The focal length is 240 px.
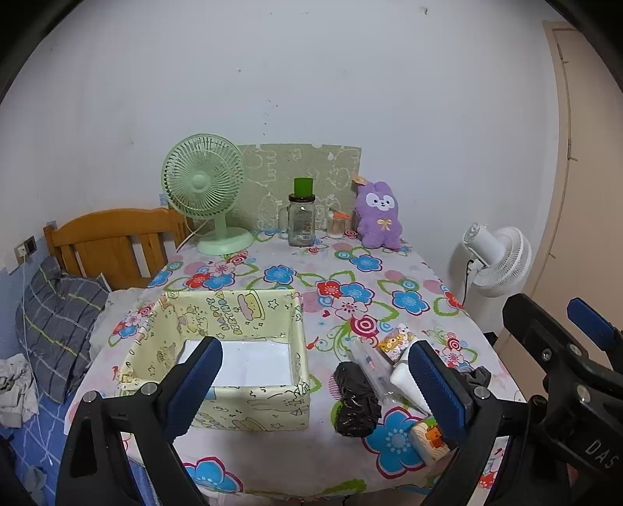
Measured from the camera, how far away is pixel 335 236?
2.447 ft

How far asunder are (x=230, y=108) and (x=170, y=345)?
68.0 centimetres

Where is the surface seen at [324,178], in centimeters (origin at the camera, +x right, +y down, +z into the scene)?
(3.4, -30.0, 72.4)

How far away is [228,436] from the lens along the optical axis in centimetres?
22.0

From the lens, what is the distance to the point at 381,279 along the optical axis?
21.04 inches

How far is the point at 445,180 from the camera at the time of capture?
0.74m

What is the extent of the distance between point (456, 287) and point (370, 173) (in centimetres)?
67.0

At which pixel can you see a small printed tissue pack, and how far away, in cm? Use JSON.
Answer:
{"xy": [430, 440], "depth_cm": 19.3}

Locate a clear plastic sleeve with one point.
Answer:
(370, 368)

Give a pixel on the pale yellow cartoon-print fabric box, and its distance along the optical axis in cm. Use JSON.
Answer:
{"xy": [234, 350], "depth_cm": 32.9}

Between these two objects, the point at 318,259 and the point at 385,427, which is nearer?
the point at 385,427

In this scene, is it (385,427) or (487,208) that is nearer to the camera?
(385,427)

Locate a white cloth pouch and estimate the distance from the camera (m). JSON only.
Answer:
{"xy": [403, 380], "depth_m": 0.242}

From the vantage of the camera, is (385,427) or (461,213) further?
(461,213)

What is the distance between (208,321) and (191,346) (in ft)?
0.20

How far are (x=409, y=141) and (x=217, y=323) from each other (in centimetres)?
76.5

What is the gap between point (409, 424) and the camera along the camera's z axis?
0.777ft

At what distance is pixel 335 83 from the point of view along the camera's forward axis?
0.56 metres

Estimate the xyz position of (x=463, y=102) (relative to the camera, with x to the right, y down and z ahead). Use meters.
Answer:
(0.544, -0.618, 0.575)

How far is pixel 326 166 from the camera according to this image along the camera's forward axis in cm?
70.6

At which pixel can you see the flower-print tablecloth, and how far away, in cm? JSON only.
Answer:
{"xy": [273, 459], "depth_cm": 20.1}

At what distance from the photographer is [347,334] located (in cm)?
38.4
